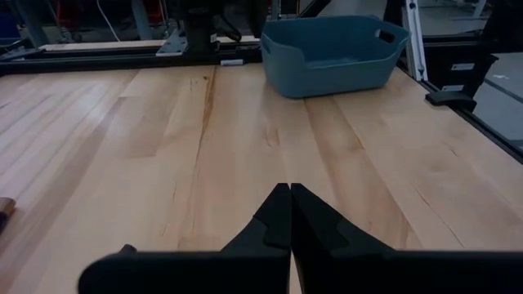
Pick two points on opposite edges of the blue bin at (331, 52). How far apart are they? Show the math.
Physical span ≈ 19.3 cm
Edges: (262, 60), (402, 51)
Span in pixels = √((402 − 262)² + (60 − 51)²) = 140 px
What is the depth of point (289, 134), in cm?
31.7
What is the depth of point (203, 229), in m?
0.214
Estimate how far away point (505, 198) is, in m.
0.233
